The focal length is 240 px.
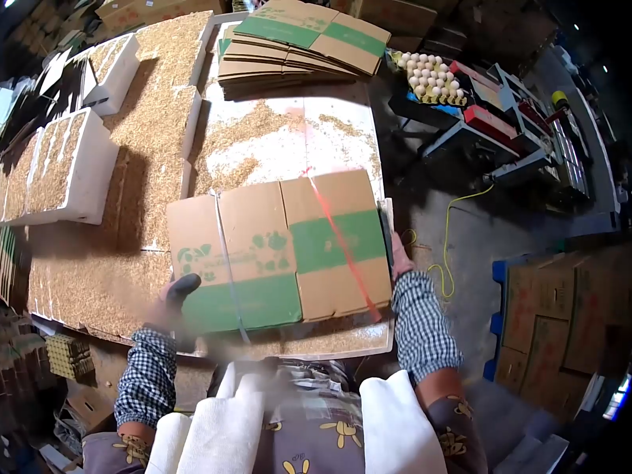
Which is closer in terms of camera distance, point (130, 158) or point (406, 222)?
point (130, 158)

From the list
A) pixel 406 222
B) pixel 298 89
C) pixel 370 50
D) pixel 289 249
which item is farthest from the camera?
pixel 406 222

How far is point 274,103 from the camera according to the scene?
0.628m

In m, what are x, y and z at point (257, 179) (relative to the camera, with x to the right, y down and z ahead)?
(-0.147, -0.149, 0.594)

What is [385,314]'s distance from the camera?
613 millimetres

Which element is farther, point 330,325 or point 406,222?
point 406,222

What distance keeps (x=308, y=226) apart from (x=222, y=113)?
0.453 metres

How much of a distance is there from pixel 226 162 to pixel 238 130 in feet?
0.340

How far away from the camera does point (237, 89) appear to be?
1.895ft

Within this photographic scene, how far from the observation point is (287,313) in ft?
1.434

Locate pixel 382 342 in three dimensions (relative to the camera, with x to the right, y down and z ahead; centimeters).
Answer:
(18.7, 28.3, 59.7)

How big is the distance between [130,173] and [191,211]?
0.897 ft

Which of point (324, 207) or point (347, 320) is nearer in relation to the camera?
point (324, 207)

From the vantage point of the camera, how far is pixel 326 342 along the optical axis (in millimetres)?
581

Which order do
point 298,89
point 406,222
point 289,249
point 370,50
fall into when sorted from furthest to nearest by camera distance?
point 406,222 → point 298,89 → point 370,50 → point 289,249

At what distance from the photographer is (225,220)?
1.449 feet

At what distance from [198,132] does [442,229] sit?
142.8 cm

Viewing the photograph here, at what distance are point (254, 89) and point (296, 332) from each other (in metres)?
0.679

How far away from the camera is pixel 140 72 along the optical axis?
1.664 ft

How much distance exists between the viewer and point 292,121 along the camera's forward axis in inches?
24.68

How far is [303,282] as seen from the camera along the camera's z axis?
1.467 feet

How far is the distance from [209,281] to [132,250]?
25.1 centimetres

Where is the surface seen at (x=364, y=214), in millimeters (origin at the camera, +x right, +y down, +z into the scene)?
(94, -44, 466)
